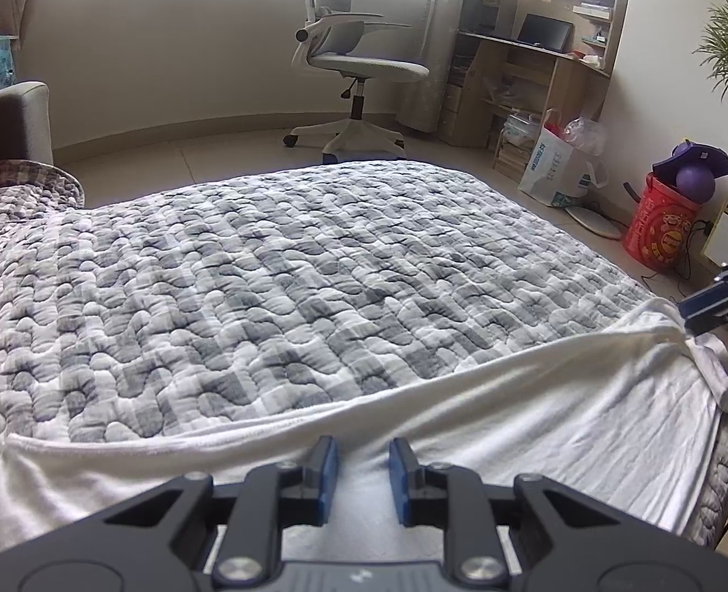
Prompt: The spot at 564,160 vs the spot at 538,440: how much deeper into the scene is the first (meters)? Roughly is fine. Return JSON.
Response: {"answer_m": 1.4}

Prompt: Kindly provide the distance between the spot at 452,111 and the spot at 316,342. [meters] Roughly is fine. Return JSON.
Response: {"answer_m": 2.4}

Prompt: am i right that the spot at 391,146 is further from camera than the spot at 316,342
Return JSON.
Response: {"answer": true}

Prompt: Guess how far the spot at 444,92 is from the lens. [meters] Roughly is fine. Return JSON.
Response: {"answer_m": 2.2}

